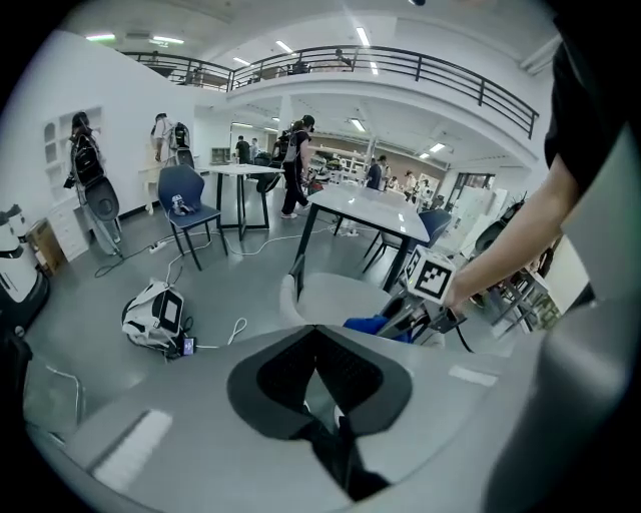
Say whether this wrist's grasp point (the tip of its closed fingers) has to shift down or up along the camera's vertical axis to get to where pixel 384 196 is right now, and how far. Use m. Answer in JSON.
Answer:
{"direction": "up", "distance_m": 0.588}

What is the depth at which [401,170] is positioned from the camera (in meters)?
4.093

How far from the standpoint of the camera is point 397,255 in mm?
725

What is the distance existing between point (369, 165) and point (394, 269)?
314.6 cm

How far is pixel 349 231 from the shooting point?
2151 mm

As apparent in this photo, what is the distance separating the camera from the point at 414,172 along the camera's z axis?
3972 millimetres

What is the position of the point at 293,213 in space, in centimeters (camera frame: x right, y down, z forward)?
(-37.5, -67.2, 234.9)

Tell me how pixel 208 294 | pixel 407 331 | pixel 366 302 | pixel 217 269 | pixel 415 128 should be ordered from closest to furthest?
1. pixel 407 331
2. pixel 366 302
3. pixel 208 294
4. pixel 217 269
5. pixel 415 128

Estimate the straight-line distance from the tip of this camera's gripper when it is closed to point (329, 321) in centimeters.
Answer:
45.3

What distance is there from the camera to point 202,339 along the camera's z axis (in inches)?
27.39

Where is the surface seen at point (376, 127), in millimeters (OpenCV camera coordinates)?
(1682, -3687, 3408)

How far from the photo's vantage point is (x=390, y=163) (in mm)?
4164

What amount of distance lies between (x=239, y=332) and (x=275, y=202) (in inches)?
95.80

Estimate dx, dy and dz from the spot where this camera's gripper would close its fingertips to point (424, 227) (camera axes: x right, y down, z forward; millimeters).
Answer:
(578, -208, 614)

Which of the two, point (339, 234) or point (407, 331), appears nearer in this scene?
point (407, 331)

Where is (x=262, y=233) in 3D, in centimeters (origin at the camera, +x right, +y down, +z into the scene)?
(-65.3, -26.4, 174.3)

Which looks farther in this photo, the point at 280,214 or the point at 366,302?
the point at 280,214

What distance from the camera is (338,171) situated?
296.0 cm

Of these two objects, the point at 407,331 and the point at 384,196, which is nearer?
the point at 407,331

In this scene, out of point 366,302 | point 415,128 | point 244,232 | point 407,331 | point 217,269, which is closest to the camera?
point 407,331

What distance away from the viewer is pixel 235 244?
147.7 cm

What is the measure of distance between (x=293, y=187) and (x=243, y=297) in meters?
1.624

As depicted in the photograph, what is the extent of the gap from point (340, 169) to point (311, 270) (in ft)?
8.649

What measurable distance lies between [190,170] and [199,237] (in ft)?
2.405

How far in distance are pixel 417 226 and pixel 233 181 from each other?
4.420 m

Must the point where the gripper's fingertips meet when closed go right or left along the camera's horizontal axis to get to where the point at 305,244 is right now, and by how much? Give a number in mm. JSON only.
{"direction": "left", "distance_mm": 78}

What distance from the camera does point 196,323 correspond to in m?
0.758
